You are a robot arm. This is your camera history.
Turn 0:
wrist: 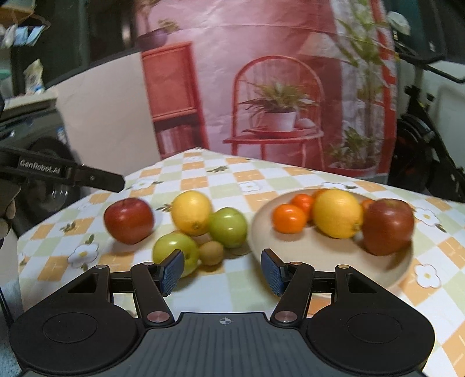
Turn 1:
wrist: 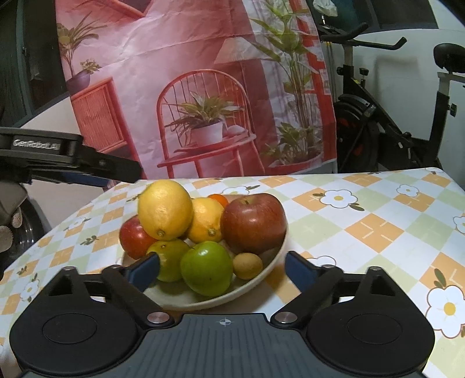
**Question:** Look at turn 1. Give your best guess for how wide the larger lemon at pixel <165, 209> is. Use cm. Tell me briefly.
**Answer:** My estimate is 5.4 cm.

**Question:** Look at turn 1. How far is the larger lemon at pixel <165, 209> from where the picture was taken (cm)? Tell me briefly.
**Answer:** I'd say 18.7 cm.

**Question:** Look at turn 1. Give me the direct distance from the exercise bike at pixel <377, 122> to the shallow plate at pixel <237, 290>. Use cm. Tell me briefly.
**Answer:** It comes to 117.2 cm.

